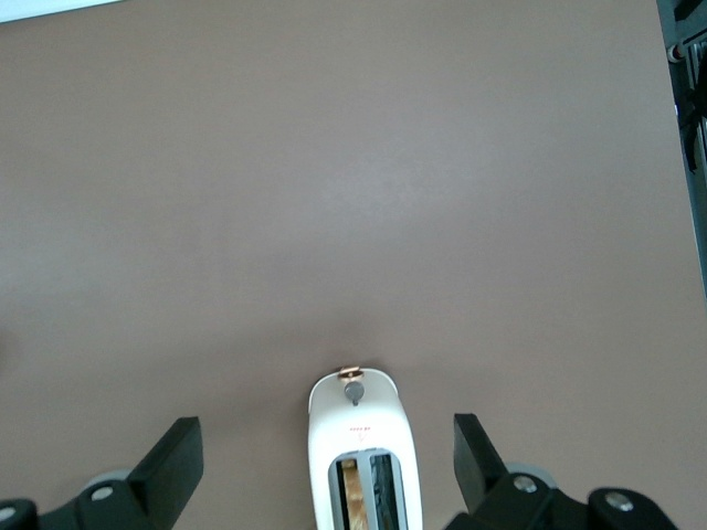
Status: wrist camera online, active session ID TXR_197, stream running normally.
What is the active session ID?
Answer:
The active session ID is TXR_197.
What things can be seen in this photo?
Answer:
There is a white toaster, two black gripper fingers, a plain greyish-beige surface and part of a dark object at the upper right edge.
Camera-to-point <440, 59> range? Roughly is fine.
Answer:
25 inches
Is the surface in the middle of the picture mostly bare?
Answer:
Yes, most of that surface is empty.
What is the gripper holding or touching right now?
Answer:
The gripper doesn't appear to be holding anything; its jaws are open.
